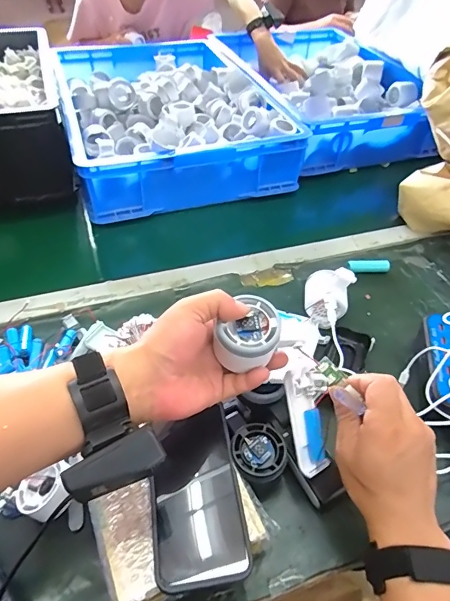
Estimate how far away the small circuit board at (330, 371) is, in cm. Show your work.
Opposite edges: (323, 357), (343, 382)
Actual span ≈ 3.0 cm
Apparent span = √((343 - 323)² + (382 - 357)²) = 32 px
Focal length ≈ 420 px
Depth = focal length · actual span / apparent span = 420 · 3.0 / 32 = 39.4 cm
